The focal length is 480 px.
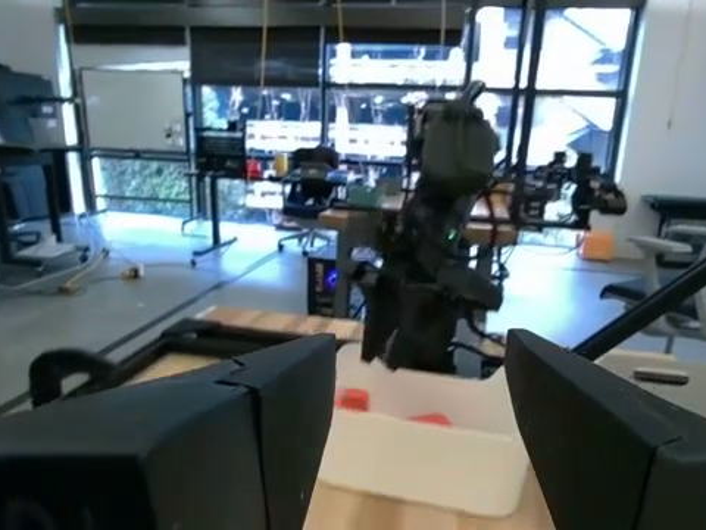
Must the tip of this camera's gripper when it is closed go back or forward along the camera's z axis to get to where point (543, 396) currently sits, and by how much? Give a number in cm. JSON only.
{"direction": "back", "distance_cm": 2.6}

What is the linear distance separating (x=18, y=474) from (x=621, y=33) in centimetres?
511.4

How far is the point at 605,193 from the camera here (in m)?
1.69

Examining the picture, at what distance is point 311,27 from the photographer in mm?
4370

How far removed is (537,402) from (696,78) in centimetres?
502.4

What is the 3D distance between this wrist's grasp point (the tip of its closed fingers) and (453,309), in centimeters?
33.3

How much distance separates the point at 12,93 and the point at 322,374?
4656 mm

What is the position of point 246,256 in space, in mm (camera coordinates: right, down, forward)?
(-965, -72, 4379)

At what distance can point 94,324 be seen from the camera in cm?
285.4

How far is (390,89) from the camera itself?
4303mm

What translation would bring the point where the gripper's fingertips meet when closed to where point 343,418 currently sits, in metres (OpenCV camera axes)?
(-0.023, 0.107, 0.283)

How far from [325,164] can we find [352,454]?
3719 mm

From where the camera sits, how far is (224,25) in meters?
4.55

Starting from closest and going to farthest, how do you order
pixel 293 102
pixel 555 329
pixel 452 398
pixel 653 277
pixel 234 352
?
pixel 452 398, pixel 234 352, pixel 653 277, pixel 555 329, pixel 293 102

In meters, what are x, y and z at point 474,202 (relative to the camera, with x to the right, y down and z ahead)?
(0.112, -0.058, 0.435)

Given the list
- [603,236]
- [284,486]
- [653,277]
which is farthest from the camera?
[603,236]

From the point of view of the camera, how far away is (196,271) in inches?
153.10

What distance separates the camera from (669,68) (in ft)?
12.88

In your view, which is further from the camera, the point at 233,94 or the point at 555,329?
the point at 233,94

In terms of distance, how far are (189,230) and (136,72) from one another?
1.60m

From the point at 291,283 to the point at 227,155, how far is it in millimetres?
1434

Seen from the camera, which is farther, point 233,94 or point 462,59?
point 233,94

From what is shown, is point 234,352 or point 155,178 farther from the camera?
point 155,178

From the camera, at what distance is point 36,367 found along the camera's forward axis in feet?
1.86

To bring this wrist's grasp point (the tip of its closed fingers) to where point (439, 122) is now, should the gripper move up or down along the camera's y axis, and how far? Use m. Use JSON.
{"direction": "up", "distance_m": 0.140}

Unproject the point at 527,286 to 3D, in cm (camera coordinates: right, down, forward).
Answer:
(131.1, 16.1, 352.0)

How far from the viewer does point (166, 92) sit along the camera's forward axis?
472.1 centimetres
